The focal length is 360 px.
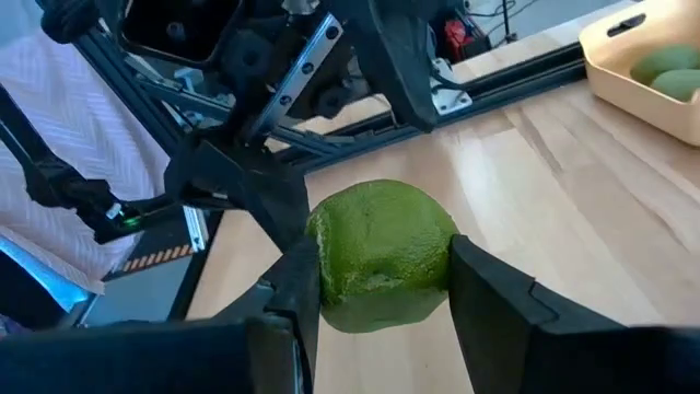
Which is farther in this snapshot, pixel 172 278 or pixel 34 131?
pixel 34 131

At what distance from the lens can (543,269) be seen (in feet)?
1.049

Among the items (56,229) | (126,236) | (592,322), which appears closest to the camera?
(592,322)

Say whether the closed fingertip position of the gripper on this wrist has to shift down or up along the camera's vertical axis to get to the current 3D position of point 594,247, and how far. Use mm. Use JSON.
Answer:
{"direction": "down", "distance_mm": 26}

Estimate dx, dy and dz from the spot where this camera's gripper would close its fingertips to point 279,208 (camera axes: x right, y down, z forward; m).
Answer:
(-0.043, -0.014, 0.053)

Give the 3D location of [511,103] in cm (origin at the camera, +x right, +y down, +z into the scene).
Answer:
(23.8, -14.0, 52.5)

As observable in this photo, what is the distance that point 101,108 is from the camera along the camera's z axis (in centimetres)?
216.3

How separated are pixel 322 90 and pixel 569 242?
276mm

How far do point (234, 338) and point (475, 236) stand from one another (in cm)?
36.5

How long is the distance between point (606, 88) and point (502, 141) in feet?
0.430

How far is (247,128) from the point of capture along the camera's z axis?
0.191 metres

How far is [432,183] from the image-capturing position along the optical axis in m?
0.466

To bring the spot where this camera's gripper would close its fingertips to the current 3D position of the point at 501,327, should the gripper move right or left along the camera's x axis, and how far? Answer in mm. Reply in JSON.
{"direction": "right", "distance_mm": 20}

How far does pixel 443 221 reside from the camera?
10.7cm

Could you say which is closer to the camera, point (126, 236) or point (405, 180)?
point (405, 180)

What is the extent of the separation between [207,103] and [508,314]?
544 mm

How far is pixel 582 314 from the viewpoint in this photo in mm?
62

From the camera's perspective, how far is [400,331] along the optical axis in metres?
0.330

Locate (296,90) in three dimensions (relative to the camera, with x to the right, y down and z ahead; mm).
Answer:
(-27, -55, 181)

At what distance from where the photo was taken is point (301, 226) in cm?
16.4

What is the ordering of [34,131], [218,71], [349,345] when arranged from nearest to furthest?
[218,71]
[349,345]
[34,131]

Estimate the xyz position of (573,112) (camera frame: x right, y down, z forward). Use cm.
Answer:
(28.9, -11.1, 45.8)

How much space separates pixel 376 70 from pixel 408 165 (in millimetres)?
397

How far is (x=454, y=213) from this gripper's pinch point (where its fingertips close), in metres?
0.322

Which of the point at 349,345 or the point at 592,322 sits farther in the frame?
the point at 349,345

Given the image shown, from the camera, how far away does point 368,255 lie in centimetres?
9.9

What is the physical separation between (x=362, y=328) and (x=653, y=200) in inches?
13.86
